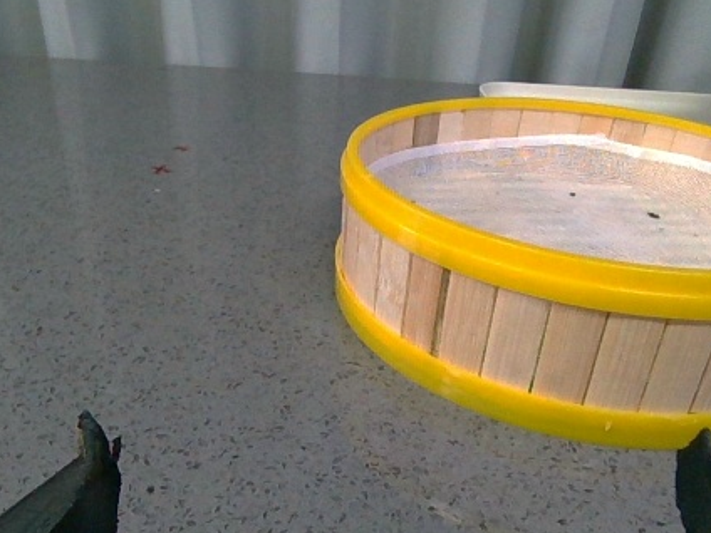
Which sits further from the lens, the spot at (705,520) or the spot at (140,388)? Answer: spot at (140,388)
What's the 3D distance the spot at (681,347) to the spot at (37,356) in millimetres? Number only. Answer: 228
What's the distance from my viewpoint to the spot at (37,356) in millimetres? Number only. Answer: 252
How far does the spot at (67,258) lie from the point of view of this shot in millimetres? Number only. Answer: 329
